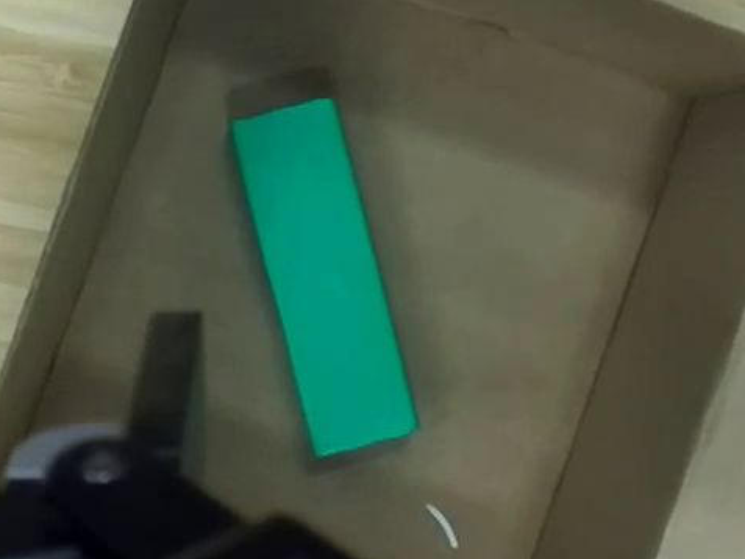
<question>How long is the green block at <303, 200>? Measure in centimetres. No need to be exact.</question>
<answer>I'd guess 9cm.</answer>
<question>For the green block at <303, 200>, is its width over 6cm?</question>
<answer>no</answer>
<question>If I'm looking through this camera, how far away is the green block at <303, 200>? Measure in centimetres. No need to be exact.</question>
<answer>I'd estimate 29cm.</answer>
